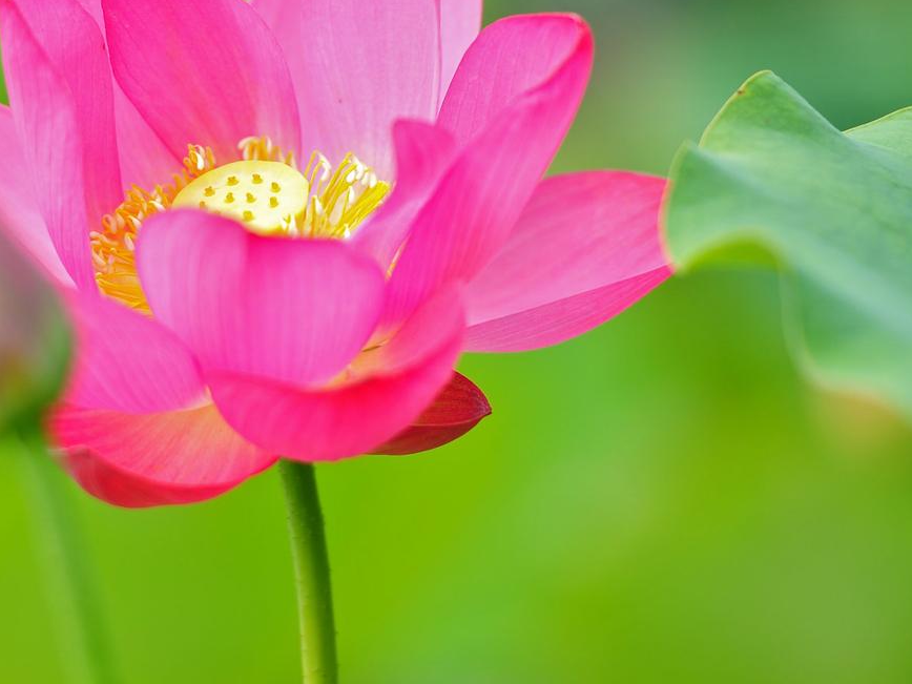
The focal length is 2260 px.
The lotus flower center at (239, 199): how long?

Roughly 6.9 centimeters

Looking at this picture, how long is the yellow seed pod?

Roughly 3.1 centimeters

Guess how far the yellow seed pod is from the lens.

Roughly 52.0 centimeters

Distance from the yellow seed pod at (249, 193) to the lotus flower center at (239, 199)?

Roughly 0.4 centimeters

